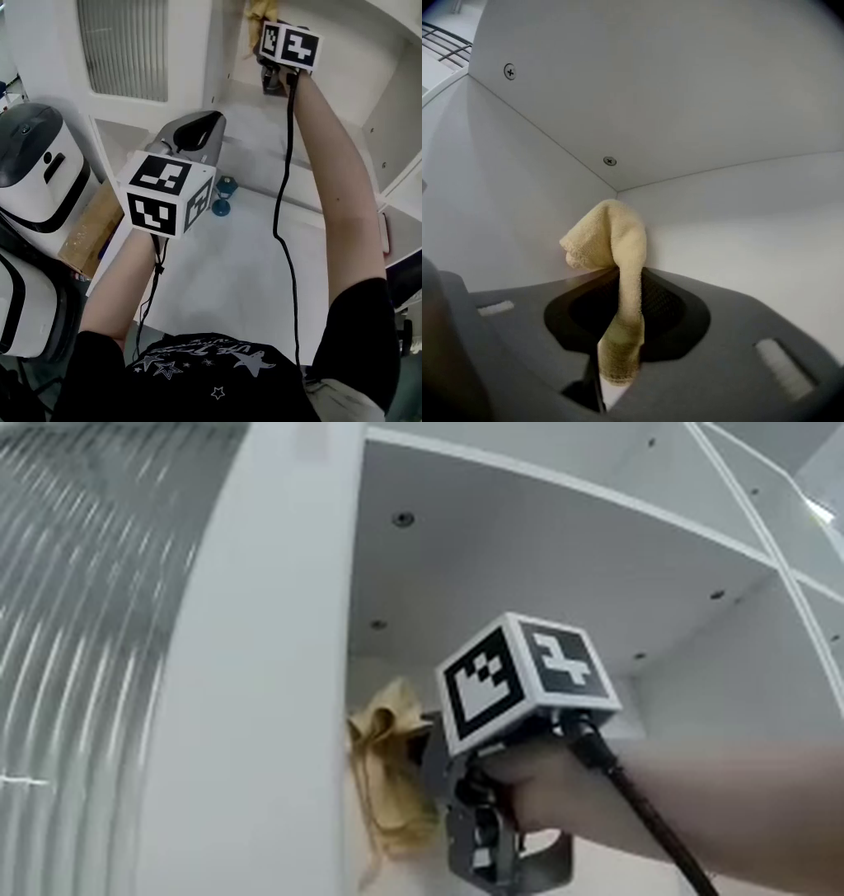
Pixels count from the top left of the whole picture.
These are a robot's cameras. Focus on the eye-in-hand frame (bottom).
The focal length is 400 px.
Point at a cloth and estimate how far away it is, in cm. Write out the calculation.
Pixel: (385, 782)
Edges: (379, 691), (401, 855)
Span in the image = √((401 − 379)² + (855 − 691)²) = 165 px
True span ≈ 14.7 cm
Depth = focal length × true span ÷ span in the image = 400 × 14.7 ÷ 165 = 35.6 cm
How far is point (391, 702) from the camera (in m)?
0.33
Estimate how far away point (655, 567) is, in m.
0.32
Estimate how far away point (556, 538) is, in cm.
28.6
